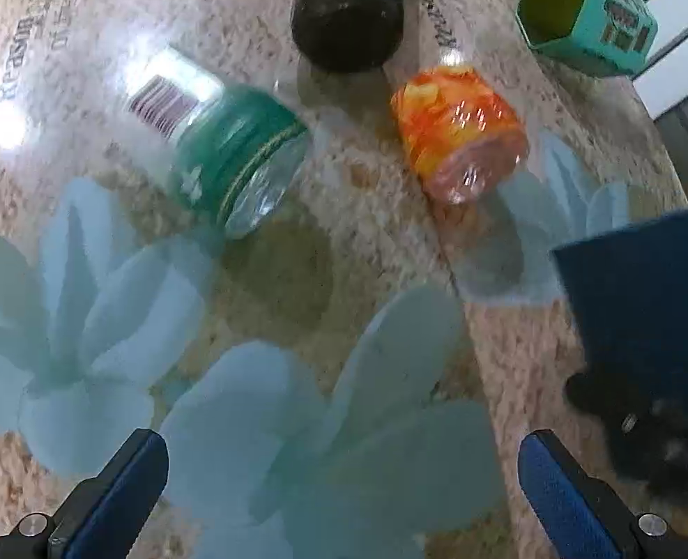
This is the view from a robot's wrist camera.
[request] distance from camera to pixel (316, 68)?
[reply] 24.7 cm.
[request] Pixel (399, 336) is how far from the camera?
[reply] 21.4 cm.
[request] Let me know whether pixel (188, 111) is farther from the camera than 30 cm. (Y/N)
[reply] N.
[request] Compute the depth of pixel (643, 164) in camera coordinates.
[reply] 32.1 cm.
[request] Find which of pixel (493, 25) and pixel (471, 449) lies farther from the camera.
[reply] Pixel (493, 25).
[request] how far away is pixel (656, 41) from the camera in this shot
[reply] 54.7 cm.
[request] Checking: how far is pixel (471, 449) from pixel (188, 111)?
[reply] 21.0 cm.
